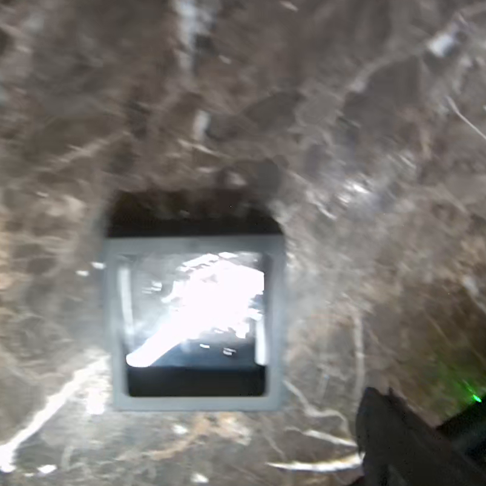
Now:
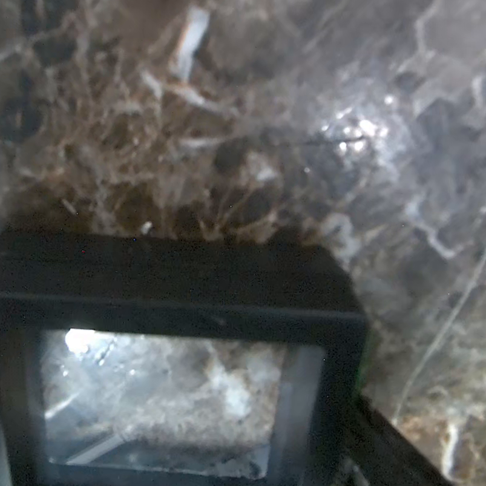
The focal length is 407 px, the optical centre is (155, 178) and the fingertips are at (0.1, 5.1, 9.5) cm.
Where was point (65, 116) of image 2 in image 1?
[145, 161]
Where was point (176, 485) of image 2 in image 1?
[210, 361]
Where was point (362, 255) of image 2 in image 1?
[291, 221]
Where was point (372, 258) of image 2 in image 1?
[296, 222]
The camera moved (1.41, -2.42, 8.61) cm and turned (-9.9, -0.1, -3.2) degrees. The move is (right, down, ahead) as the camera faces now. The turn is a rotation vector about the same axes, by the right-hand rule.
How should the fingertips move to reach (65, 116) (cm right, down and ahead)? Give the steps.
In image 1: (145, 161)
Lens distortion: small
Corrected for the turn = (145, 161) rotated by (9.9, 0.1, 3.2) degrees = (148, 89)
Shift in x = 148 − 65 = 83 px
Pixels from centre = 148 − 155 = -7 px
Depth = (focal length × move right − pixels from centre × move ahead) / shift = (407 × 1.41 − (-7) × 8.61) / 83 = (573.87 − (-60.27)) / 83 = 634.14 / 83 = 7.6 cm
Right of the camera = (x − centre x) × depth / focal length = (65 − 155) × 7.6 / 407 = -1.7 cm
Down from the camera = (y − centre y) × depth / focal length = (116 − 178) × 7.6 / 407 = -1.2 cm
Offset = (right, down, depth) − fingertips = (-1.7, -1.2, 7.6) − (0.1, 5.1, 9.5) = (-1.8, -6.3, -1.9) cm
Between the fingers? no
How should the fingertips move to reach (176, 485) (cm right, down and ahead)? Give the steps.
In image 1: (210, 361)
Lens distortion: small
Corrected for the turn = (210, 361) rotated by (9.9, 0.1, 3.2) degrees = (200, 284)
Shift in y = 284 − 485 = -201 px
Pixels from centre = 284 − 178 = 106 px
Depth = (focal length × move down − pixels from centre × move ahead) / shift = (407 × (-2.42) − 106 × 8.61) / (-201) = (-984.94 − 912.66) / (-201) = -1897.6 / (-201) = 9.4 cm
Right of the camera ≈ 0.5 cm
Down from the camera ≈ 6.6 cm
Offset = (right, down, depth) − fingertips = (0.5, 6.6, 9.4) − (0.1, 5.1, 9.5) = (0.4, 1.5, -0.1) cm
Between the fingers? maybe
